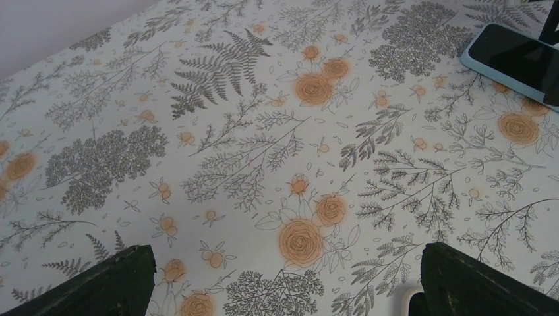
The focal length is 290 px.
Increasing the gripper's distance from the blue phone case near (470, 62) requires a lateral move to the left.
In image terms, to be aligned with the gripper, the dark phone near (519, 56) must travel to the left.
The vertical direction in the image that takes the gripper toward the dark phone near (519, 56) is up.
